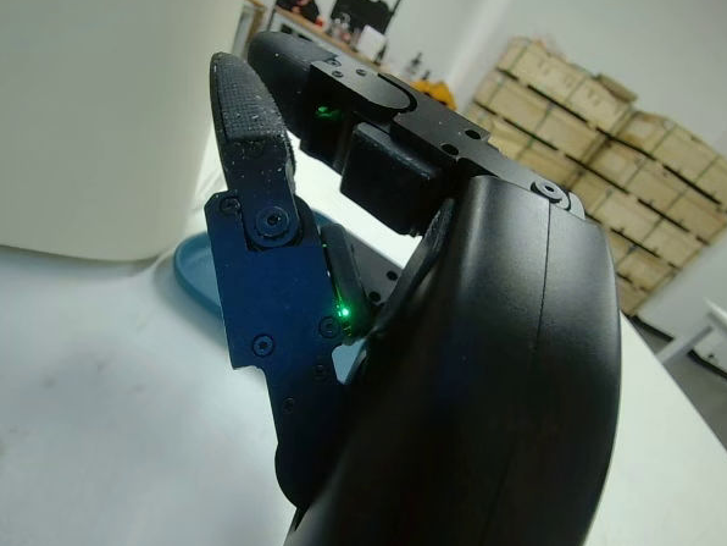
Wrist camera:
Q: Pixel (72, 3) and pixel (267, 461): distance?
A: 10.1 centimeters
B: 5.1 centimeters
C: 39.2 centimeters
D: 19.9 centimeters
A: D
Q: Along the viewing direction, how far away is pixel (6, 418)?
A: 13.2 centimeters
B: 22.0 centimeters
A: A
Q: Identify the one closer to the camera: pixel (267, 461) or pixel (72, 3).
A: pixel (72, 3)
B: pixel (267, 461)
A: A
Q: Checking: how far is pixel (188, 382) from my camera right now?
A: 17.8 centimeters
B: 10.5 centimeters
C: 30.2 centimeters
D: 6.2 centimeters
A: A
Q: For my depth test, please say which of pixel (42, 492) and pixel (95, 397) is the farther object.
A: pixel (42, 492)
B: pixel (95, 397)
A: B
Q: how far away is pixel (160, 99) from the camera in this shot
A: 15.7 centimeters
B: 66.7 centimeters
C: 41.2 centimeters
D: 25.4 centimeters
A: A
